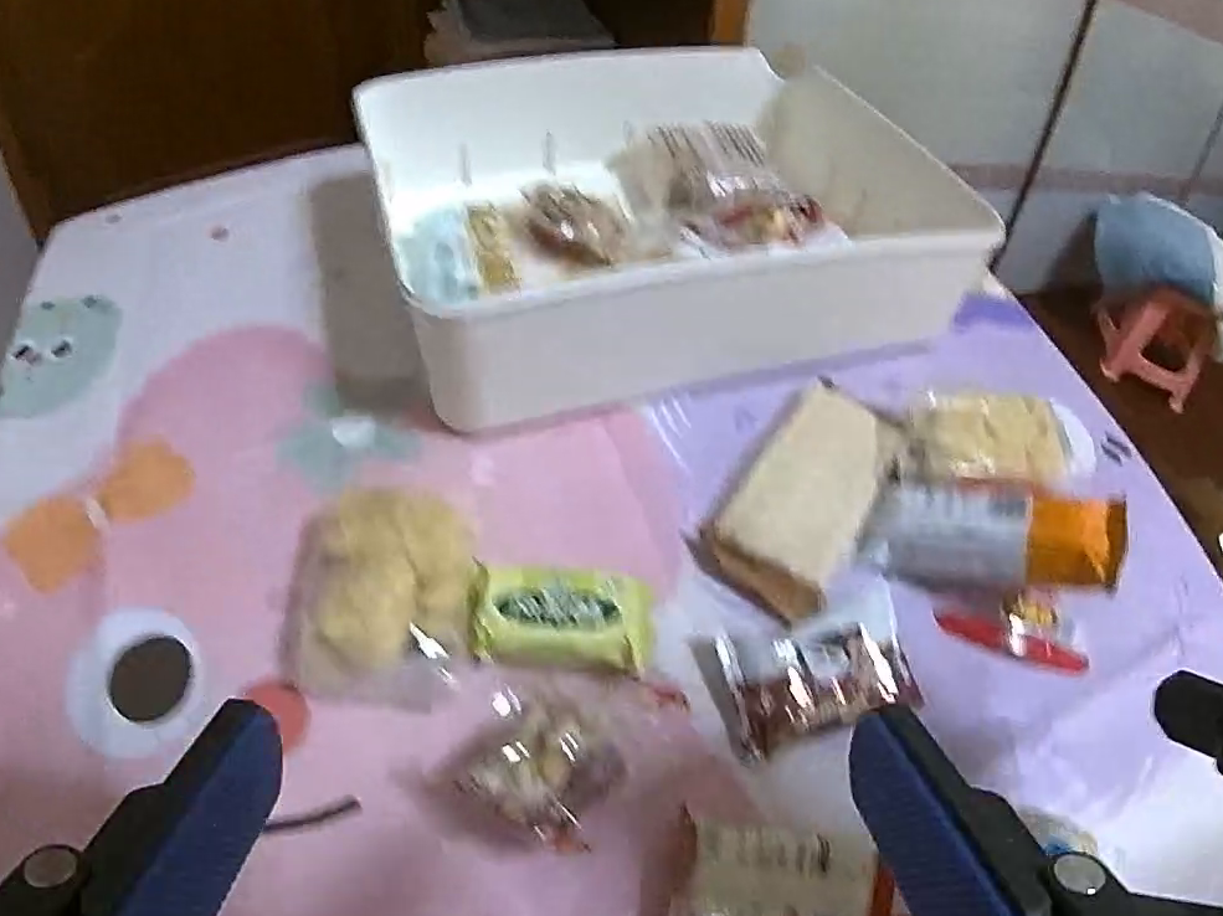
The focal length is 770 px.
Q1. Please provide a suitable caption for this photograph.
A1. A robotic gripper is positioned over a table strewn with packaged snacks beside an open container.

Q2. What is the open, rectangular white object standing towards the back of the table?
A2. It is a plastic storage bin with some packaged items inside.

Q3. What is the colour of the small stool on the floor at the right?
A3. The small stool is pink.

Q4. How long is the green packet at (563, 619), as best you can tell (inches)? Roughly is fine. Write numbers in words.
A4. three inches

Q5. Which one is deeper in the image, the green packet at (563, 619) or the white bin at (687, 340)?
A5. the white bin

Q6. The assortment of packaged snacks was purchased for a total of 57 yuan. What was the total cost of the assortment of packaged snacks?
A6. The total cost of the assortment was 57 yuan.

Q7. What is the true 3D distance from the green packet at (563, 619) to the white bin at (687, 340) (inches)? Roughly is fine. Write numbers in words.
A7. six inches

